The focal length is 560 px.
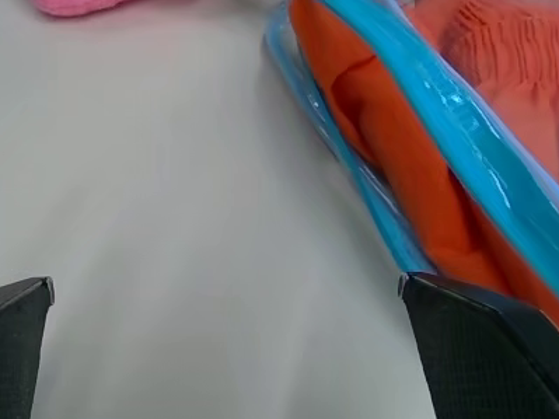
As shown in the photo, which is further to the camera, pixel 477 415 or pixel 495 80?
pixel 495 80

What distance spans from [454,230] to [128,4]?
0.602ft

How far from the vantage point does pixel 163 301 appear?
0.534 ft

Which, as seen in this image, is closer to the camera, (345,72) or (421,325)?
(421,325)

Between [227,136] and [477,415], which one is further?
[227,136]

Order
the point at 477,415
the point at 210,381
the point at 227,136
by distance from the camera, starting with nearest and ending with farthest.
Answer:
the point at 477,415
the point at 210,381
the point at 227,136

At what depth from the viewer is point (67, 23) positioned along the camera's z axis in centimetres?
24.4

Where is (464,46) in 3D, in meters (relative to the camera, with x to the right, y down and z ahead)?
(0.069, -0.061, 0.224)

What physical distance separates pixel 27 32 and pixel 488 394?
235 millimetres

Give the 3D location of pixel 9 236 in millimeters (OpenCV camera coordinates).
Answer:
(-87, 8, 168)

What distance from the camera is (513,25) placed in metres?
0.224

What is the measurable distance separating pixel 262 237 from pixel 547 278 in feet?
0.267

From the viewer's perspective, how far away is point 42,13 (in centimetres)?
24.6

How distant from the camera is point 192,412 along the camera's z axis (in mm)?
141

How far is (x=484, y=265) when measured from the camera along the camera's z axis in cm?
16.2

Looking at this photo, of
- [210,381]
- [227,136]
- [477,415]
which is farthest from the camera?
[227,136]

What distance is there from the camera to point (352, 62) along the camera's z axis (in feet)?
0.604

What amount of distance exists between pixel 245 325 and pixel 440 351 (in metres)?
0.079

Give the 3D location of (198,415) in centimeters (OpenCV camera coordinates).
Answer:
(-2.1, 5.4, 14.0)

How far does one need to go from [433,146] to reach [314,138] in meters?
0.059

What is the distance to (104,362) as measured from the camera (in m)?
0.148

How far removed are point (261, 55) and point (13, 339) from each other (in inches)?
7.48

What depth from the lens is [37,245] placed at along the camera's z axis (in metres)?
0.168
